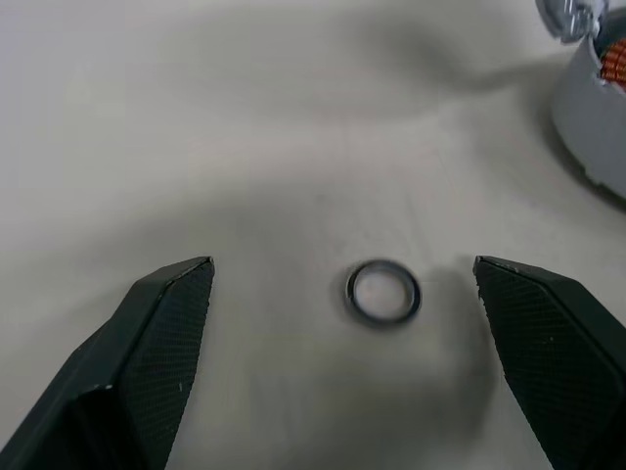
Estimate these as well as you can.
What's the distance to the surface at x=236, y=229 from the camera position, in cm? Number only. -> 11.9
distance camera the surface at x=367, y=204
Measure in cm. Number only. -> 12.6
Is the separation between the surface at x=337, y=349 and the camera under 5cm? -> Nope
